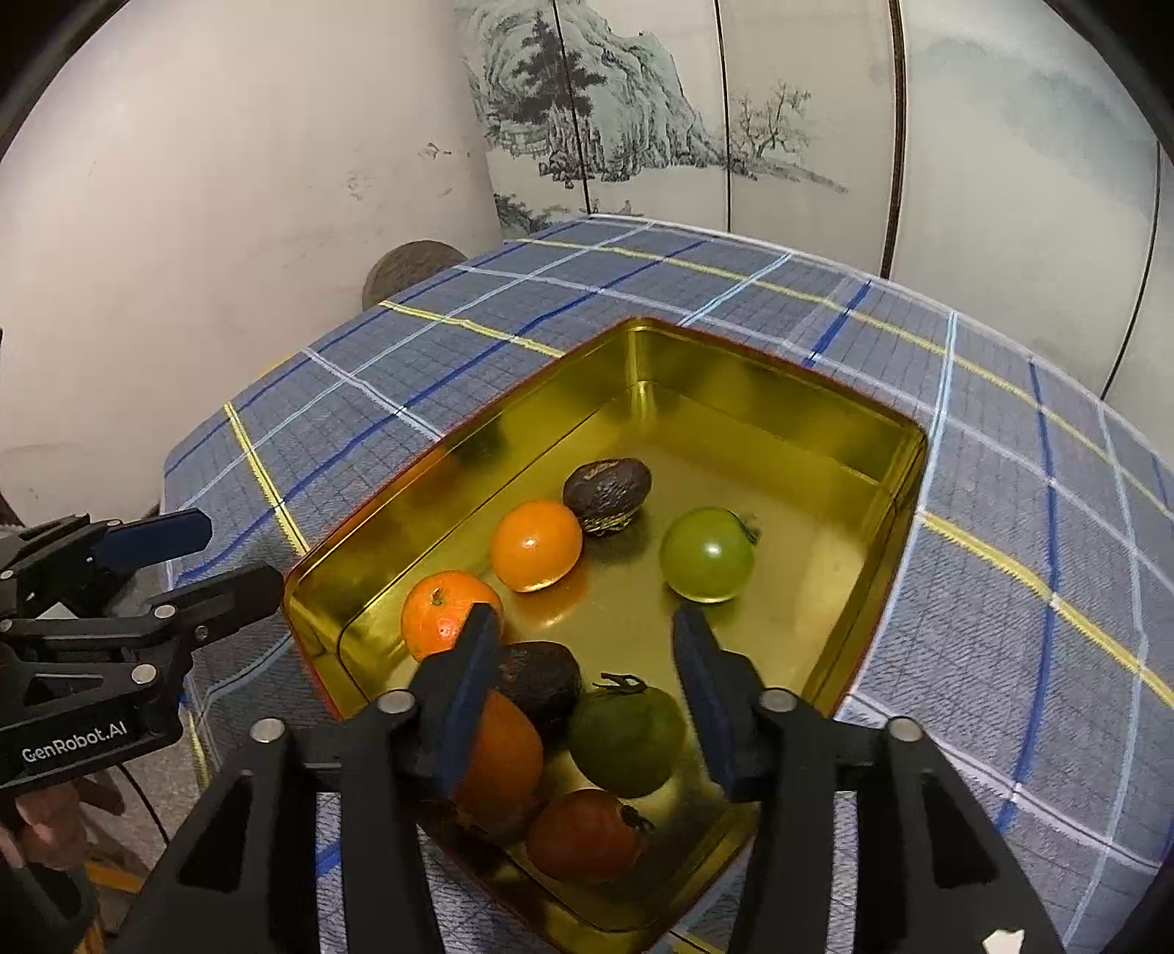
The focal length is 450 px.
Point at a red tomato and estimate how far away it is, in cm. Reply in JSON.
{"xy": [584, 834], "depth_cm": 10.0}
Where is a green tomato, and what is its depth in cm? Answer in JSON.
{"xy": [706, 555], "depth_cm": 15.7}
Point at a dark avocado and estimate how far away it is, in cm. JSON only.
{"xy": [540, 683], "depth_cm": 13.4}
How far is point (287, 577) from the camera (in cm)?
14.7
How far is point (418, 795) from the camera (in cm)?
6.2
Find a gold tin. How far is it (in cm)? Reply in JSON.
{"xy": [742, 382], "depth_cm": 22.7}
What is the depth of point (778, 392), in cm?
21.4
